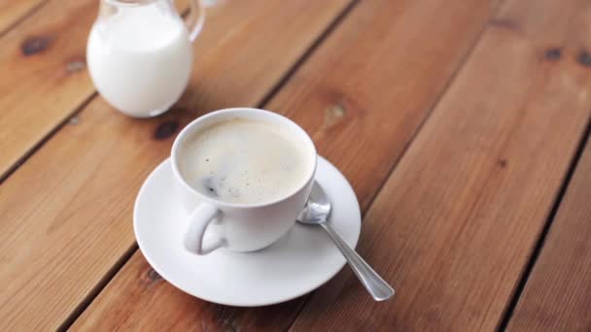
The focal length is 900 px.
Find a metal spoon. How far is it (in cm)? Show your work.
Position in the image: (354, 259)
Edge pixels: (308, 198), (386, 299)
Apparent size = √((386 − 308)² + (299 − 198)²) = 128 px
Actual size ≈ 8.4 cm
Distance from the camera = focal length × actual size ÷ apparent size = 900 × 8.4 ÷ 128 = 59.1 cm
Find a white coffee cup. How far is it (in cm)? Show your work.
Position in the image: (239, 216)
Edge pixels: (206, 253), (276, 114)
Apparent size = √((276 − 206)² + (253 − 114)²) = 156 px
Actual size ≈ 9.9 cm
Distance from the camera = focal length × actual size ÷ apparent size = 900 × 9.9 ÷ 156 = 57.1 cm
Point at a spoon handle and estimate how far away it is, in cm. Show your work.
Position in the image: (361, 268)
Edge pixels: (323, 222), (387, 298)
Apparent size = √((387 − 323)² + (298 − 222)²) = 99 px
Actual size ≈ 6.4 cm
Distance from the camera = focal length × actual size ÷ apparent size = 900 × 6.4 ÷ 99 = 58.2 cm
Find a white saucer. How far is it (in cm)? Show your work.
Position in the image: (250, 268)
Edge pixels: (139, 245), (353, 247)
Apparent size = √((353 − 139)² + (247 − 245)²) = 214 px
Actual size ≈ 14.1 cm
Distance from the camera = focal length × actual size ÷ apparent size = 900 × 14.1 ÷ 214 = 59.3 cm
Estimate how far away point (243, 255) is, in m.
0.601
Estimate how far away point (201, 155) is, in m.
0.607
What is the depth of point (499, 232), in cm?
65.4
